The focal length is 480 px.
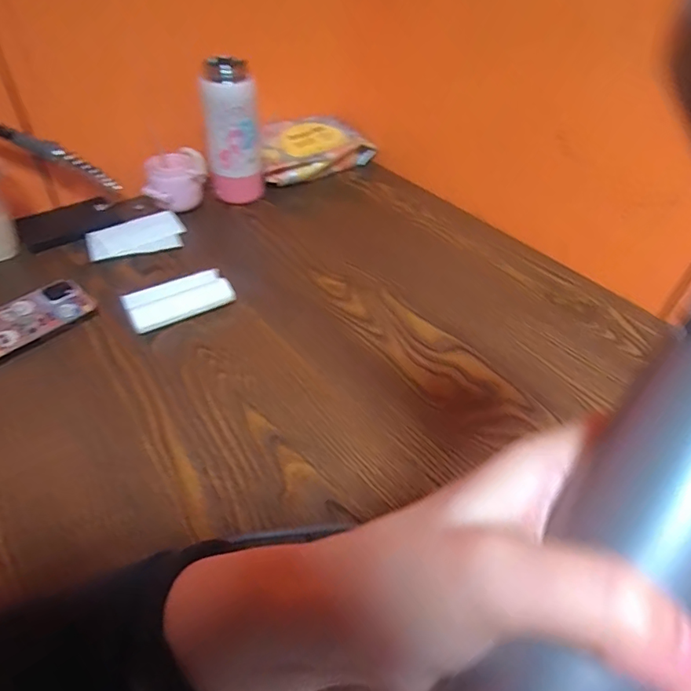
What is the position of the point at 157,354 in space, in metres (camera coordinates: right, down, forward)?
(-0.190, 0.009, 0.488)

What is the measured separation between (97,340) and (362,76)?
21.93 inches

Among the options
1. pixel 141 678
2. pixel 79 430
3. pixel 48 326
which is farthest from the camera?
pixel 48 326

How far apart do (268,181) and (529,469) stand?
2.081ft

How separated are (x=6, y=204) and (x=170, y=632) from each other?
59.3 centimetres

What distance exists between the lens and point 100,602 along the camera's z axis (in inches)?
9.97

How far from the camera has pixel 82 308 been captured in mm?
515

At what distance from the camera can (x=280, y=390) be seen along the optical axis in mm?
462

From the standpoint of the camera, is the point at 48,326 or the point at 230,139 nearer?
the point at 48,326

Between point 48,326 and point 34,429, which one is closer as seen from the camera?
point 34,429

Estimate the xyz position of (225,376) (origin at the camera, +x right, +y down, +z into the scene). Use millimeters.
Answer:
(-115, 30, 465)

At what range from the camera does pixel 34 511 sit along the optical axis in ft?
1.20

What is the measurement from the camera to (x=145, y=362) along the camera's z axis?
0.48 m

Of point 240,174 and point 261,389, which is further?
point 240,174

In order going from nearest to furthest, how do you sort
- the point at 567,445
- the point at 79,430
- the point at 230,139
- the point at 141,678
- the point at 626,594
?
the point at 626,594, the point at 567,445, the point at 141,678, the point at 79,430, the point at 230,139

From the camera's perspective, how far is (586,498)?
121mm

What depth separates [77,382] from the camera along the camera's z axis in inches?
18.05

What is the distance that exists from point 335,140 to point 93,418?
1.752 feet

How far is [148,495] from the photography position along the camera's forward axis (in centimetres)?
38.0

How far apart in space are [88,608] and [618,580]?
260mm

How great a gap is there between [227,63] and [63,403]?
42.7cm

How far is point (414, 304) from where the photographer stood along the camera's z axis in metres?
0.82

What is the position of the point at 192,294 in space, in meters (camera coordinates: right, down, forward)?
(-0.165, -0.056, 0.524)
